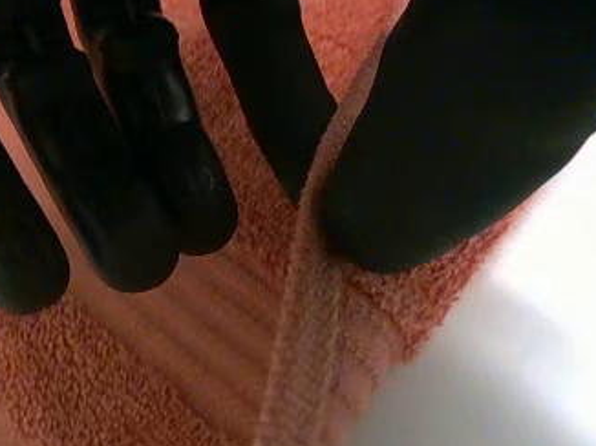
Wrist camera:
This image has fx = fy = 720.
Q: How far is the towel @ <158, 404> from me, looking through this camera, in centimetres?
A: Around 15.9 cm
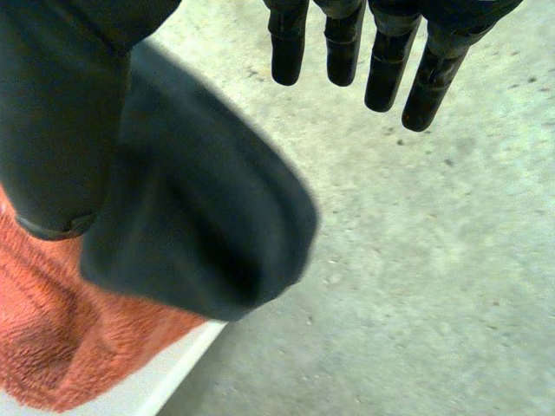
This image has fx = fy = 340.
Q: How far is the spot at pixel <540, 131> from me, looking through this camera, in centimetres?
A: Around 45.3 cm
